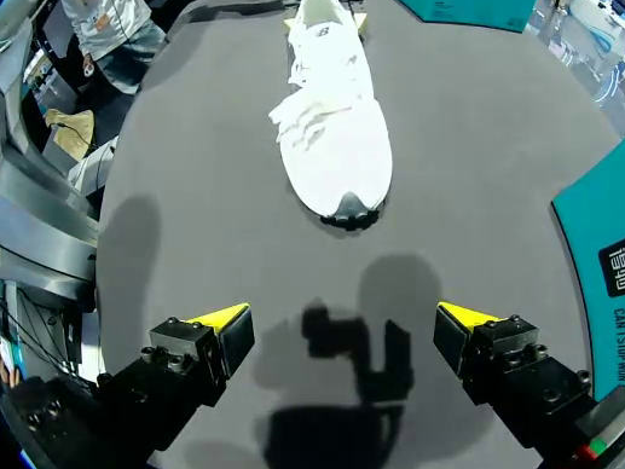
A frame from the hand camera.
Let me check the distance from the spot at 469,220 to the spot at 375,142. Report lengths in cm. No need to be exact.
12
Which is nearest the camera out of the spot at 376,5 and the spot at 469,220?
spot at 469,220
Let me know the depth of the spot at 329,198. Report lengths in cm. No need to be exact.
21
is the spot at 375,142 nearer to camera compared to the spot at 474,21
yes
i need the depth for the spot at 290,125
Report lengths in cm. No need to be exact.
21
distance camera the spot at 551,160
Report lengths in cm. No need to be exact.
22
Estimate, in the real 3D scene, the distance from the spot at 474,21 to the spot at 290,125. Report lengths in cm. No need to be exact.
50
